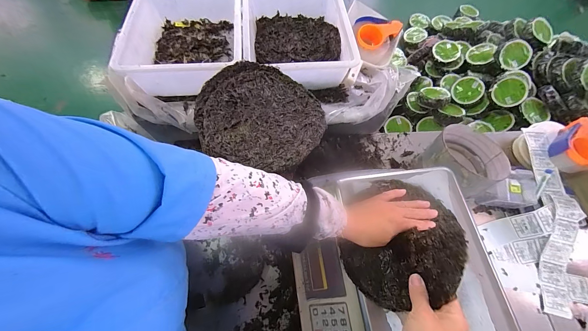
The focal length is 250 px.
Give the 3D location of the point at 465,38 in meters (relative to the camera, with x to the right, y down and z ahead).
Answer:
(1.215, -0.902, 1.792)

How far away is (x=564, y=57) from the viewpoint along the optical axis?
1375 mm

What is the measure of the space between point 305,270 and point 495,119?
63.83 inches

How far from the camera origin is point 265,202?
0.931 feet

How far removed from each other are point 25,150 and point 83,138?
35 mm

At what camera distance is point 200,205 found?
9.38 inches

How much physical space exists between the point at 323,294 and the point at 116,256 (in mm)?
355

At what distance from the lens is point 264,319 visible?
628 mm

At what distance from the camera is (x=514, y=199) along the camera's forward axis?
0.717 m

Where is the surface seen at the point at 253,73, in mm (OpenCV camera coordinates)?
(-76, -171, 467)

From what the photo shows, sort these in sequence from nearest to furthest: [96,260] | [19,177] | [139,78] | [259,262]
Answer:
[19,177]
[96,260]
[139,78]
[259,262]

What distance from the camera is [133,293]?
0.215 m

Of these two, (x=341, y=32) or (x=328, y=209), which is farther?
(x=341, y=32)

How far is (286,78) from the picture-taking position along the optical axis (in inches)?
18.88

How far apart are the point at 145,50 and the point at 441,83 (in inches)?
65.21

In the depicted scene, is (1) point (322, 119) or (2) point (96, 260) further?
(1) point (322, 119)

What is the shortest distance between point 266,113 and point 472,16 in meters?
2.630

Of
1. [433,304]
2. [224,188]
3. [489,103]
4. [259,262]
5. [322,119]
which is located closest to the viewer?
[224,188]

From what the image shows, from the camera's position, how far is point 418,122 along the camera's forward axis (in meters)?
1.593

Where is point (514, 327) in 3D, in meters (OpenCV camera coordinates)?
(0.345, 0.253, 0.394)

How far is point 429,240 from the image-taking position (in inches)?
13.41

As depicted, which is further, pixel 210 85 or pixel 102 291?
pixel 210 85

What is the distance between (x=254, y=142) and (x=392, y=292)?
0.311 m
